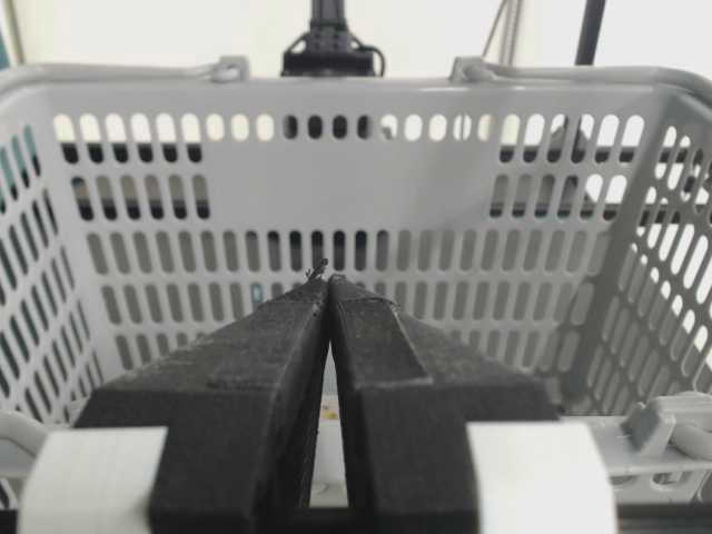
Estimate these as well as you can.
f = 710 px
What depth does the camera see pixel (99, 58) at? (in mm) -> In camera coordinates, pixel (99, 58) has a depth of 1182 millimeters.
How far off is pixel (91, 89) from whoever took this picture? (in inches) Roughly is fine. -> The range from the camera to pixel (91, 89) is 14 inches.
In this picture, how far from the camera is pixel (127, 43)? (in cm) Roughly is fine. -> The distance between the lens and pixel (127, 43) is 117 centimeters.
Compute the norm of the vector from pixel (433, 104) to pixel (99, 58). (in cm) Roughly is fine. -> The segment joining pixel (433, 104) and pixel (99, 58) has a length of 96 centimeters.
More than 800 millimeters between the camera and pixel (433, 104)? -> no
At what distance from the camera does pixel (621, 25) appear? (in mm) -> The camera is separated from pixel (621, 25) by 1223 millimeters.
